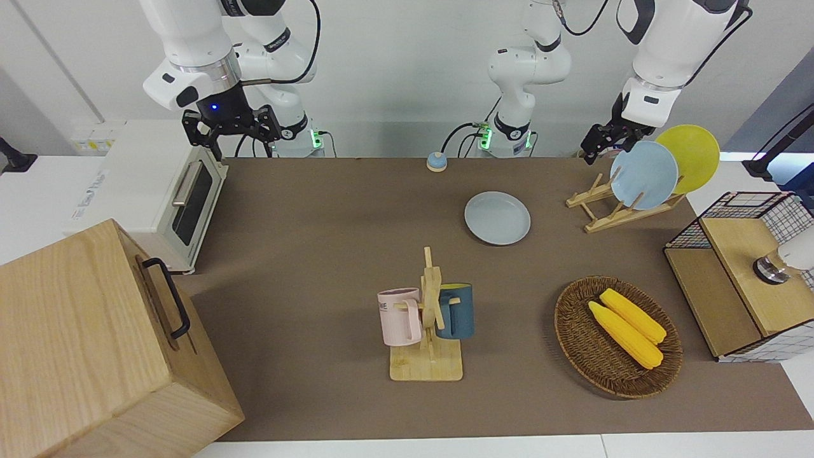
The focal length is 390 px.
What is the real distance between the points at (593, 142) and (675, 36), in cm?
22.0
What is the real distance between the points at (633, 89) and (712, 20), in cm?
13.0
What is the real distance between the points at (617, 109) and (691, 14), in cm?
19.2
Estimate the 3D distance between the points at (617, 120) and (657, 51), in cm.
14.6
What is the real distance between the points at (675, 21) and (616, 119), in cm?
19.0
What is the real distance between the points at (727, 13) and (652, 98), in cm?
13.5
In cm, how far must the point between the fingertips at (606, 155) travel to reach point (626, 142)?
4.7
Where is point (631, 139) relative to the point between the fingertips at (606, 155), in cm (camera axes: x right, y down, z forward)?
4.0, -2.9, -2.1
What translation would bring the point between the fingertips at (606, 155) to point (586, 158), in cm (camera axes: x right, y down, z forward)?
-5.2, 1.0, -1.9
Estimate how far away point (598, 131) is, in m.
0.72
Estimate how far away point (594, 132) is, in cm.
73.2
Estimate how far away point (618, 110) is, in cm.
70.0
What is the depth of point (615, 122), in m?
0.71
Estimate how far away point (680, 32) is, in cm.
54.3
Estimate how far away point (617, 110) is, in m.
0.70
